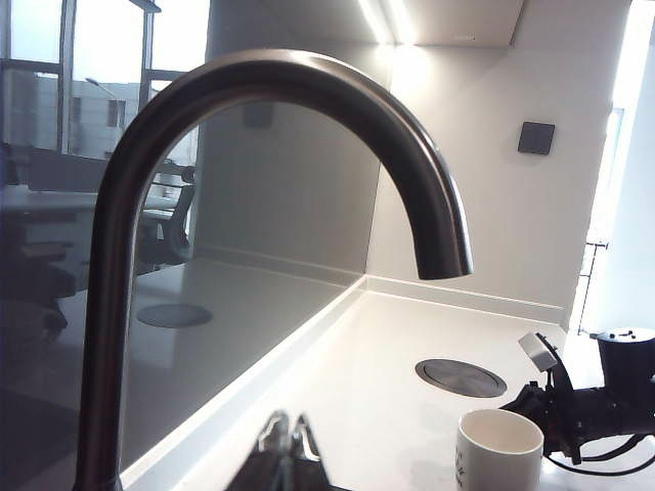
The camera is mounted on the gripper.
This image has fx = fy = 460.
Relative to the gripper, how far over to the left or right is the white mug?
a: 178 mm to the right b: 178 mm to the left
a: 178 mm to the right
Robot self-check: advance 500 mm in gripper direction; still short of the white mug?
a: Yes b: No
b: No
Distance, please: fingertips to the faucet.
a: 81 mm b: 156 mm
b: 156 mm
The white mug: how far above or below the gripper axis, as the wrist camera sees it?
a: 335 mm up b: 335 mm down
b: 335 mm down
